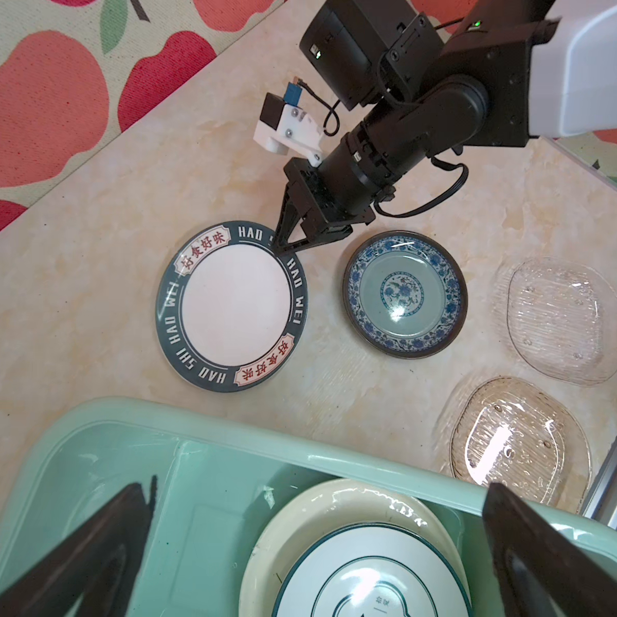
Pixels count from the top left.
Check the distance from my fingertips to the round white plate at pixel [372, 570]. Report lengths in cm.
roughly 27.5cm
